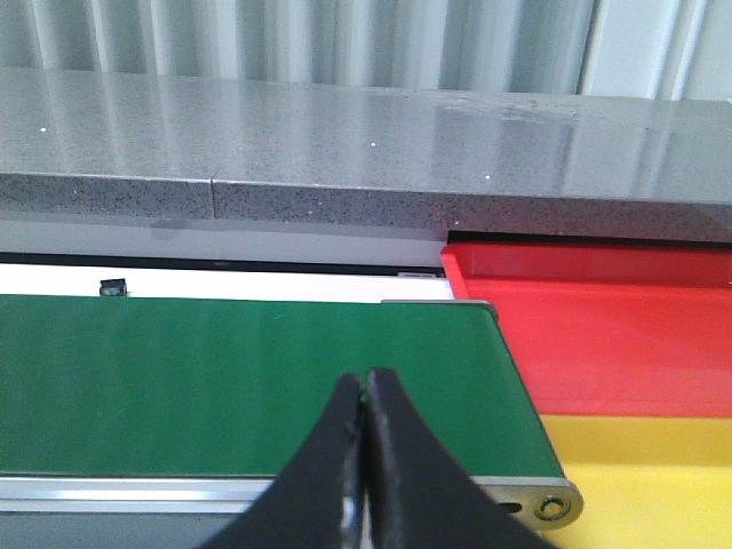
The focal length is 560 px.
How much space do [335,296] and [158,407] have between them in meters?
0.261

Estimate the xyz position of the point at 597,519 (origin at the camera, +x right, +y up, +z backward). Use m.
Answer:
(0.128, -0.141, -0.310)

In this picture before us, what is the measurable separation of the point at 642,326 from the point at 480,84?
61.2 centimetres

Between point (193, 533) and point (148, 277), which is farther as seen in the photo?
point (148, 277)

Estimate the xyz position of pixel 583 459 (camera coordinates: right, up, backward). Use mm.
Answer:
(135, -121, -346)

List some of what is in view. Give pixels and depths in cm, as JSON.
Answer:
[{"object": "yellow tray", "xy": [641, 482], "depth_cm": 33.5}, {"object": "green belt", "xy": [230, 383], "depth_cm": 30.0}, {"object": "red tray", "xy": [606, 344], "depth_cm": 46.8}]

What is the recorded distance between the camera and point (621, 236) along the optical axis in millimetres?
530

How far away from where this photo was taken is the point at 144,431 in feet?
0.871

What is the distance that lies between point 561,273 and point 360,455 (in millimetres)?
510

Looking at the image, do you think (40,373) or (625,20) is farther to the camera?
(625,20)

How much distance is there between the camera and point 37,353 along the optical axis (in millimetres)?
316

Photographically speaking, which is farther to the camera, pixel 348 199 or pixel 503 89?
pixel 503 89

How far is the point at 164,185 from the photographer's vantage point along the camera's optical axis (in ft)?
1.688

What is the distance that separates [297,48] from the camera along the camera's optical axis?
0.948 m

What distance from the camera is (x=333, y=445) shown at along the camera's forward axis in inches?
3.29

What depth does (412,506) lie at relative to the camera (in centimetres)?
6.8

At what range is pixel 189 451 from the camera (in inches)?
10.07

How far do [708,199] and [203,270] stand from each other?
0.484 metres
